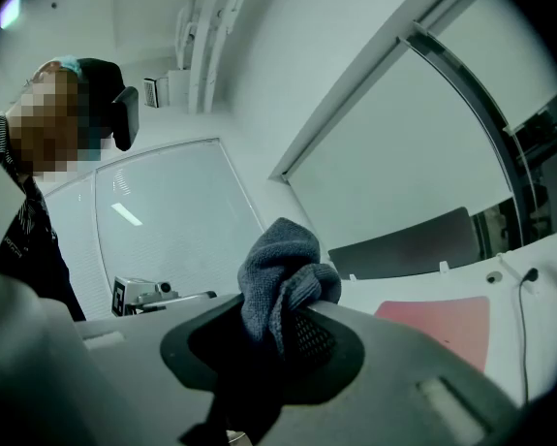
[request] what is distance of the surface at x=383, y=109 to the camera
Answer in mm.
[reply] Estimated at 581 mm.
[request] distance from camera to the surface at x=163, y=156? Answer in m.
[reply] It's roughly 1.021 m from the lens.
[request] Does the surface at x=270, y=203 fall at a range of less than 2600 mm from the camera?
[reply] yes
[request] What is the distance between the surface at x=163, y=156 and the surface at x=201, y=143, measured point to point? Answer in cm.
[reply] Estimated: 38.8 cm.
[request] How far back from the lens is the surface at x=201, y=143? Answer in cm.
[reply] Roughly 122.2 cm.
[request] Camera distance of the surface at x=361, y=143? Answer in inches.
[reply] Looks like 30.0 in.
